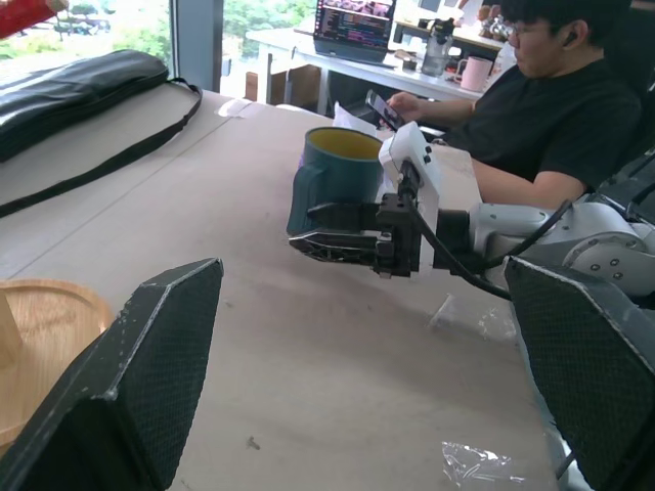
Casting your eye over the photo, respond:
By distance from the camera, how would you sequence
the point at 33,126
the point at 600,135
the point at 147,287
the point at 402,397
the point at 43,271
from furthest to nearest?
the point at 600,135, the point at 33,126, the point at 43,271, the point at 402,397, the point at 147,287

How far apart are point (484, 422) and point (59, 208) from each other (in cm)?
39.4

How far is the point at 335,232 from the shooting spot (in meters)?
0.317

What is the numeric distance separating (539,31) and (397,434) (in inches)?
34.45

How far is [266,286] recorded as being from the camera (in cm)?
32.5

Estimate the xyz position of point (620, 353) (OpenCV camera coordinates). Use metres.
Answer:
(0.045, 0.016, 0.062)

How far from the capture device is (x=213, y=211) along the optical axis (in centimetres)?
40.6

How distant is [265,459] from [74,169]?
36.9 centimetres

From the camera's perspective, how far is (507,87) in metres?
0.954

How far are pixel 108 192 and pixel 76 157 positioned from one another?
0.265 feet

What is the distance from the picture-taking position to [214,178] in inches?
18.10

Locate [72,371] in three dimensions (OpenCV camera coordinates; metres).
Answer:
(-0.039, 0.019, 0.061)

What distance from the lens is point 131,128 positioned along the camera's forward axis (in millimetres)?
521

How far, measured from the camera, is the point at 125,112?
557mm

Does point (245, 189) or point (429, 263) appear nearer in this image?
point (429, 263)

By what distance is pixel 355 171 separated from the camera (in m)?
0.337

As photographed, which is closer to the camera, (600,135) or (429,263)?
(429,263)

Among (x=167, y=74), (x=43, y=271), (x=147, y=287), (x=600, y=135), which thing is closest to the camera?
(x=147, y=287)

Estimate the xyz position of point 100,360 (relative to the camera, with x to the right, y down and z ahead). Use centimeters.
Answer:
(-3.4, 1.7, 6.0)

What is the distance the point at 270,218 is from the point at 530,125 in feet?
2.305

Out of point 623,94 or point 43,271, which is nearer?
point 43,271

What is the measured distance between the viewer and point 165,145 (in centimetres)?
51.0

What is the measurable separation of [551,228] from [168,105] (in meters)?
0.550
